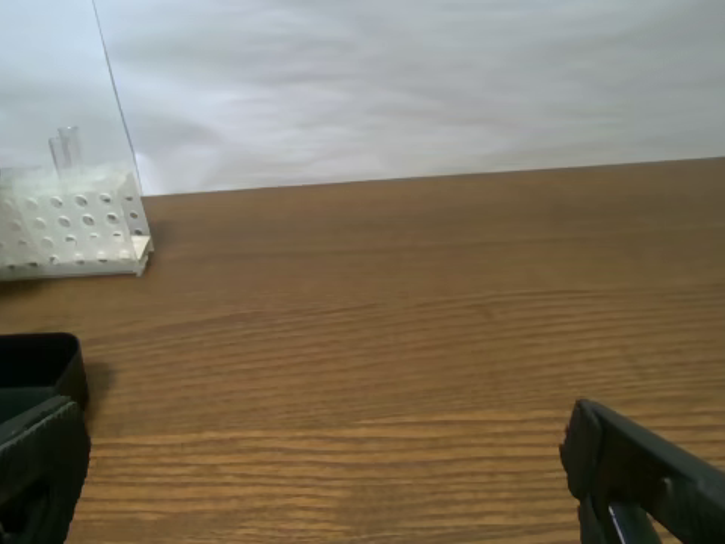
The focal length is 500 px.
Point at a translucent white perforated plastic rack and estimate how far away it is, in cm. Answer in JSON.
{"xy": [52, 225], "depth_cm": 44.7}
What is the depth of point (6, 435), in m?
0.081
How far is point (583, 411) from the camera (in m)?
0.093
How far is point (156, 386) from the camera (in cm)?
35.2
